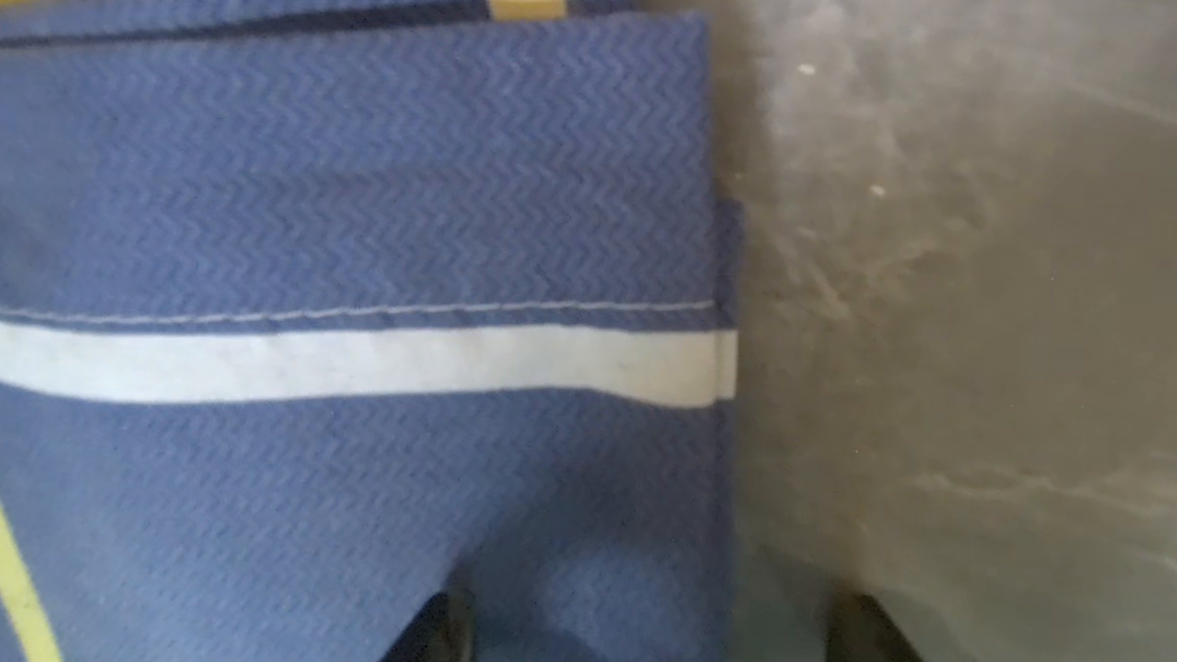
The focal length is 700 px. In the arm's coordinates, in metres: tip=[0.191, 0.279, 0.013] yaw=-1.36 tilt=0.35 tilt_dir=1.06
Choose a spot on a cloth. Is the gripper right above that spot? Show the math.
Cloth: at (154, 317)
Going straight down, the gripper lands at: (632, 632)
Error right in the image ≈ -0.058 m
Error up in the image ≈ 0.041 m
Image right, in the arm's axes = (cos(yaw), sin(yaw)) = (cos(-1.36), sin(-1.36)) = (0.209, -0.978)
Image up, in the arm's axes = (-sin(yaw), cos(yaw)) = (0.978, 0.209)
Move = error right · image right + error up · image up = -0.058 · (0.209, -0.978) + 0.041 · (0.978, 0.209) = (0.028, 0.065) m
Goal = tip + move = (0.191, 0.279) + (0.028, 0.065) = (0.219, 0.344) m
Length of the move = √(0.028² + 0.065²) = 0.071 m
Lined up (within 0.02 m)? 0.071 ≥ 0.02, so no
